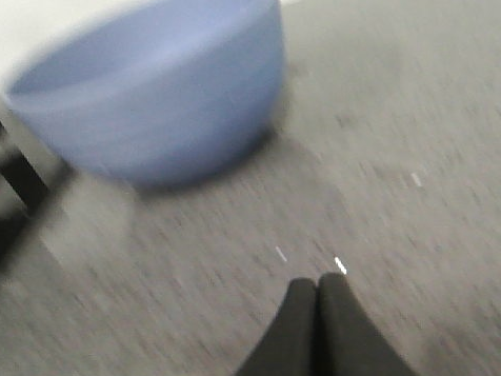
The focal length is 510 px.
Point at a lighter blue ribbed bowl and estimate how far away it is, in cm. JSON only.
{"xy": [159, 90], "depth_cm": 21.2}
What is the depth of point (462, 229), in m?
0.195
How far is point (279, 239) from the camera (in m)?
0.222
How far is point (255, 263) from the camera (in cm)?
21.3
